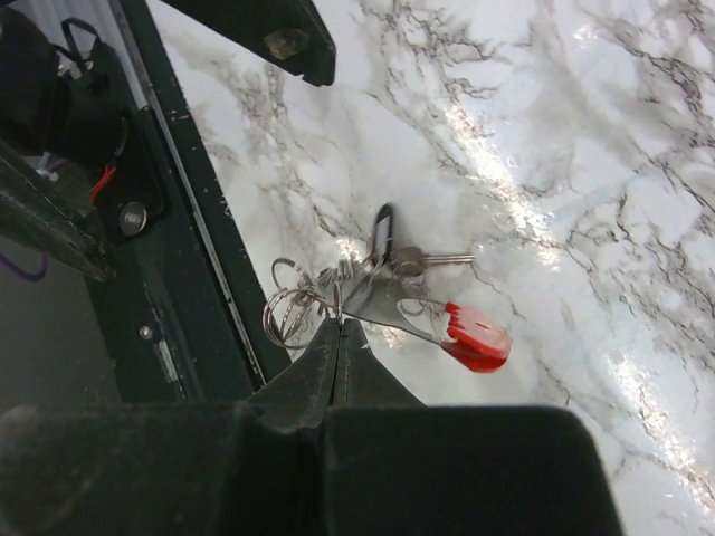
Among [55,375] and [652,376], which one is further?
[55,375]

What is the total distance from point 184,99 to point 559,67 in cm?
30.7

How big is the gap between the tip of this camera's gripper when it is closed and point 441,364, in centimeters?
15.5

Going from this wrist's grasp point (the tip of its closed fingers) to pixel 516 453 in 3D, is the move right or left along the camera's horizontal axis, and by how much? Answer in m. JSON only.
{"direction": "right", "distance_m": 0.017}

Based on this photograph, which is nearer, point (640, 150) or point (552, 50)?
point (640, 150)

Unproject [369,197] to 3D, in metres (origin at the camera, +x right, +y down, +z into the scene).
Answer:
(0.006, -0.053, 0.317)

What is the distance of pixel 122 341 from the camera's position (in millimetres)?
379

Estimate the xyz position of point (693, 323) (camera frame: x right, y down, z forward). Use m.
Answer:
(0.185, 0.029, 0.241)

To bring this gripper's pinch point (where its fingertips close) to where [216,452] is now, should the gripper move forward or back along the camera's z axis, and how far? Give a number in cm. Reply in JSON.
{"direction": "back", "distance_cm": 11.7}

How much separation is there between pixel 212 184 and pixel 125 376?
181 millimetres

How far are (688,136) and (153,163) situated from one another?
0.400 metres

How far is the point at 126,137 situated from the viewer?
15.46 inches

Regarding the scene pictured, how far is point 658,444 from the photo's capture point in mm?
240

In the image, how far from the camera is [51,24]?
0.464 metres

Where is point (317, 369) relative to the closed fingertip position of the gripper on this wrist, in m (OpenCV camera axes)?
(-0.003, 0.002, -0.051)

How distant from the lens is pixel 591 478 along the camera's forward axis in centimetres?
3.1

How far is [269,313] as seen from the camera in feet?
1.088

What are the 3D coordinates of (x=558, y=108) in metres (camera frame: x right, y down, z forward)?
(0.126, -0.103, 0.278)

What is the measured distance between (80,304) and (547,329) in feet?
1.302

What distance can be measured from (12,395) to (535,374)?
0.475 m

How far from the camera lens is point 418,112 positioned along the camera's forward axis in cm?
31.0

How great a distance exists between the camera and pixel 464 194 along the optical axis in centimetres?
29.3

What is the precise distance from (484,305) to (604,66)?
6.58 inches

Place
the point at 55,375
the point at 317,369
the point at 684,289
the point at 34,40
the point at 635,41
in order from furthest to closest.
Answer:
the point at 55,375
the point at 34,40
the point at 635,41
the point at 684,289
the point at 317,369

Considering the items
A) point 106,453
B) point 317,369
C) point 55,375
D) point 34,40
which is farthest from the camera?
point 55,375

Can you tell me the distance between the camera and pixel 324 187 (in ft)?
1.083
